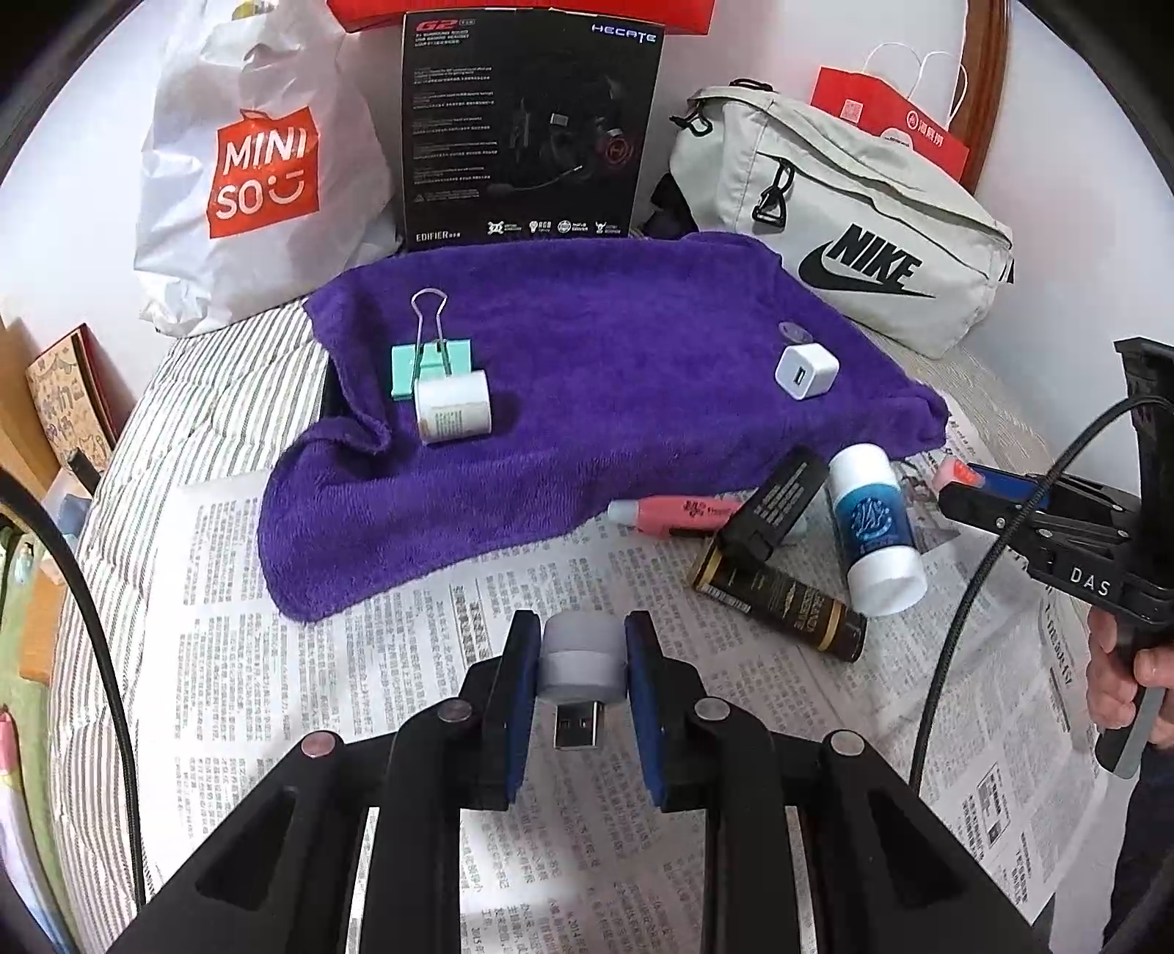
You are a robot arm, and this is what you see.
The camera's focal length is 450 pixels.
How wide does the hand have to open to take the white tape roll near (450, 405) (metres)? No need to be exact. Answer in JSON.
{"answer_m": 0.03}
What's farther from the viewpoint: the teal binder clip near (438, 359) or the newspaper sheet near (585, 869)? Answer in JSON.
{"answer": "teal binder clip"}
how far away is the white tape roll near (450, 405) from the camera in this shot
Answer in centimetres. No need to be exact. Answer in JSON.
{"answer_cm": 18}
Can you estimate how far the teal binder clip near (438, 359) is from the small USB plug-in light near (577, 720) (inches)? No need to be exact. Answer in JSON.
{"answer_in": 7}
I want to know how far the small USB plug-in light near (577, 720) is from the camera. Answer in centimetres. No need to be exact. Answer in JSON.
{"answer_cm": 10}
